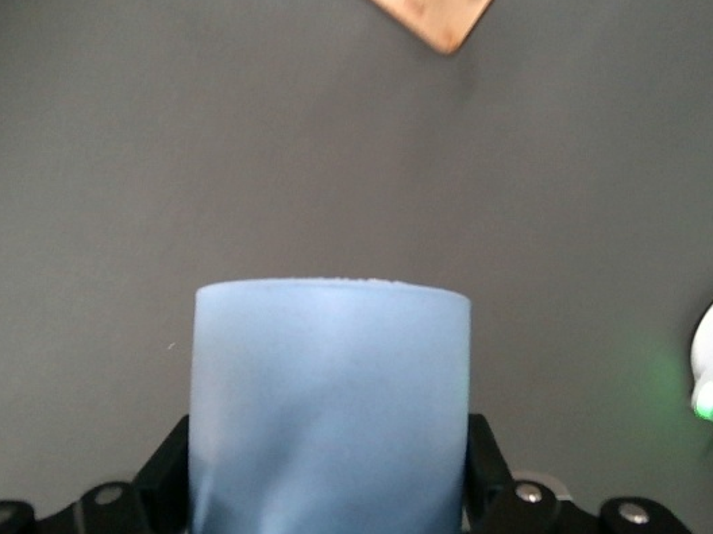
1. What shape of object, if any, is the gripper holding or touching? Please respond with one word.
Cylinder
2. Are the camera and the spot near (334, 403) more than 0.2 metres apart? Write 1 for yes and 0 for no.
0
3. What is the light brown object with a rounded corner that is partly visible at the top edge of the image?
It appears to be the corner of a flat wooden piece.
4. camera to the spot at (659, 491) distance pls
Its depth is about 0.61 metres.
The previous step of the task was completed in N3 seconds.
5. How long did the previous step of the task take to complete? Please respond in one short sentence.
The previous step took N3 seconds to complete.
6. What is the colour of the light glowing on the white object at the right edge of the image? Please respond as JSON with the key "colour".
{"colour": "green"}
